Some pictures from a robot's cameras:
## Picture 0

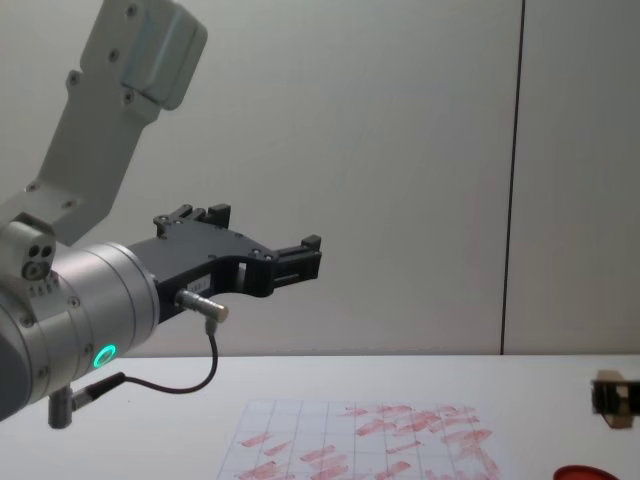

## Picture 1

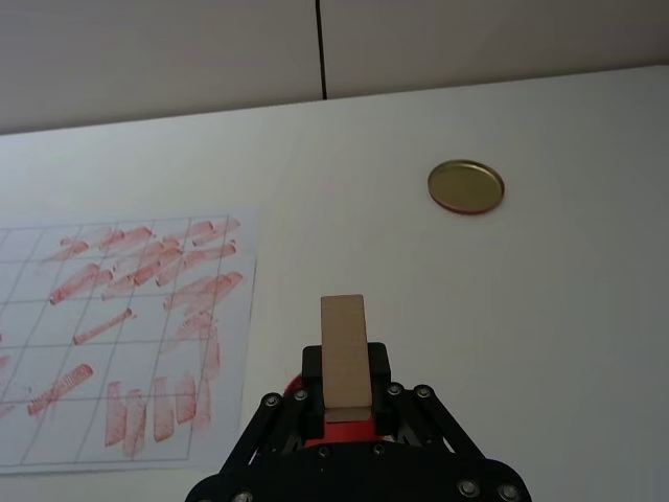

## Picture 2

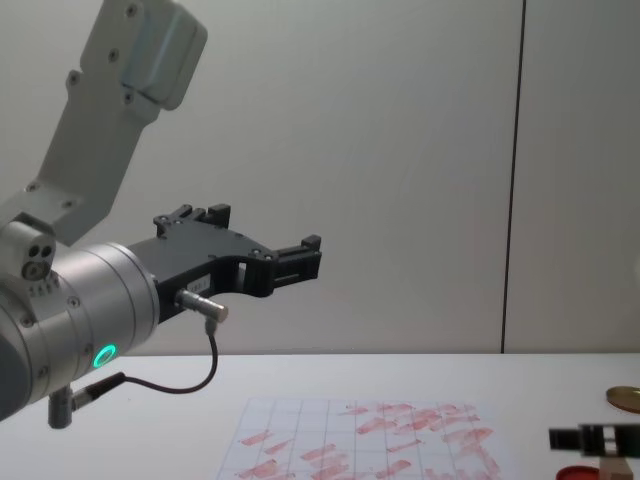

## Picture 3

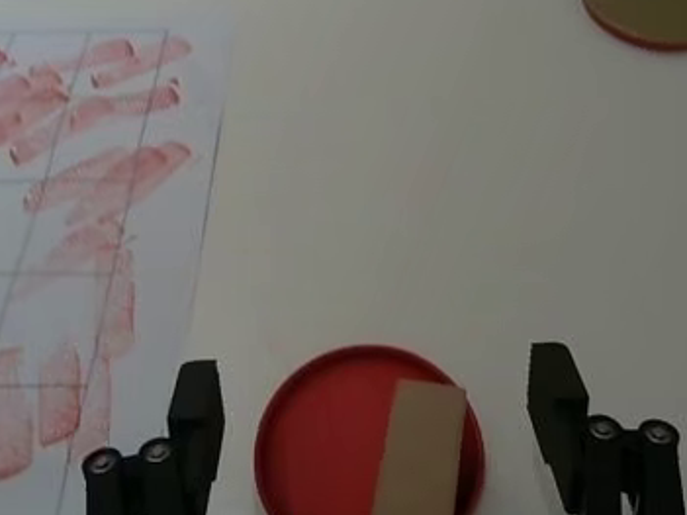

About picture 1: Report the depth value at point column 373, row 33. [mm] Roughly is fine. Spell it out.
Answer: four hundred twenty-one millimetres
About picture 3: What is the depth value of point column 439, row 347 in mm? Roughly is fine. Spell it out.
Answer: two hundred forty-eight millimetres
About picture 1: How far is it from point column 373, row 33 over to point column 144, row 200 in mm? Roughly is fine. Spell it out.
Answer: two hundred eighty-two millimetres
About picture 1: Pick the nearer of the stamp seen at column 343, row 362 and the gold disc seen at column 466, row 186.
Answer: the stamp
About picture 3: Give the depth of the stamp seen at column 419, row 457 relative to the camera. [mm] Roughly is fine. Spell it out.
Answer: one hundred eighty-nine millimetres
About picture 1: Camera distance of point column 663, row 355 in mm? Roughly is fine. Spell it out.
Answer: two hundred seventy-one millimetres
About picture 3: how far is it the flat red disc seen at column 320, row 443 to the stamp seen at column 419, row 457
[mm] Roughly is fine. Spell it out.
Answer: forty-eight millimetres
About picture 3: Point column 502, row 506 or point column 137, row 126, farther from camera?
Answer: point column 137, row 126
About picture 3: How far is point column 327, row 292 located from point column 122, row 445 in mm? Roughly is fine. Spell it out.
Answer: seventy-eight millimetres
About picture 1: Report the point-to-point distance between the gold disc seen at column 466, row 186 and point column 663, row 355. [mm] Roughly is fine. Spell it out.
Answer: one hundred eighty-nine millimetres
